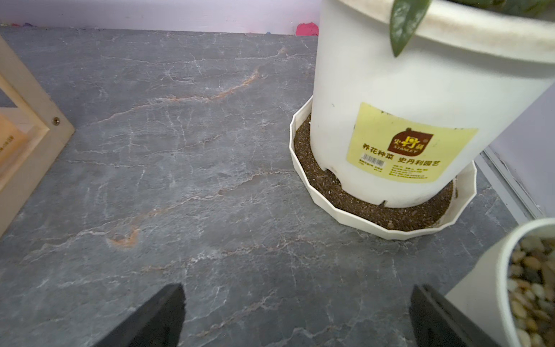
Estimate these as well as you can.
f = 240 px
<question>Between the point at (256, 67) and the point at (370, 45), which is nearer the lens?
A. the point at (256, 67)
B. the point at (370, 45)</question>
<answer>B</answer>
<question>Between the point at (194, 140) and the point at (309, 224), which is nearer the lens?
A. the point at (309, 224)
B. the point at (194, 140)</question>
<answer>A</answer>
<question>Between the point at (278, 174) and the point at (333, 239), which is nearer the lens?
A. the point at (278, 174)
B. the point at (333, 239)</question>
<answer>B</answer>
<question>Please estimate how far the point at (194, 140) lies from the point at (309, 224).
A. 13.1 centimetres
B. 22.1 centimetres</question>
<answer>A</answer>
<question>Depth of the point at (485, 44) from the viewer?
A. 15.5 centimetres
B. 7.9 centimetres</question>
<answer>B</answer>
